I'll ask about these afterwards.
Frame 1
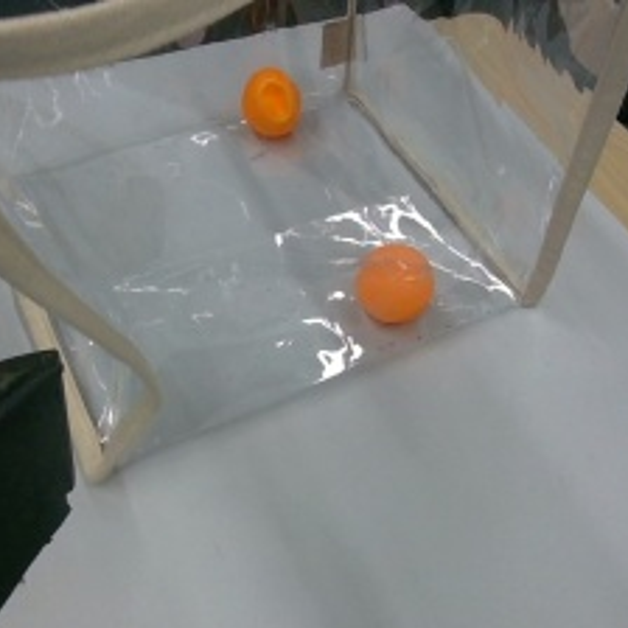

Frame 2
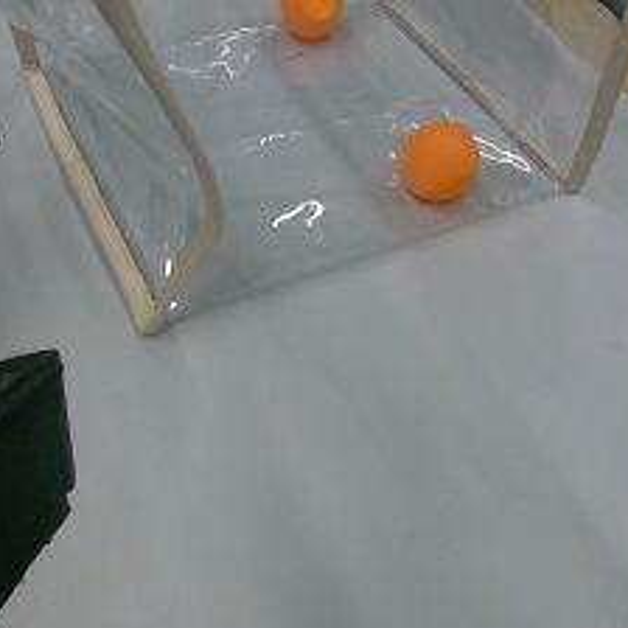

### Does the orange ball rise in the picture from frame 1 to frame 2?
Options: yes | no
yes

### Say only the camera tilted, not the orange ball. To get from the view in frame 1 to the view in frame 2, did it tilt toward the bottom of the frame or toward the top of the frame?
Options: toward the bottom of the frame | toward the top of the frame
toward the bottom of the frame

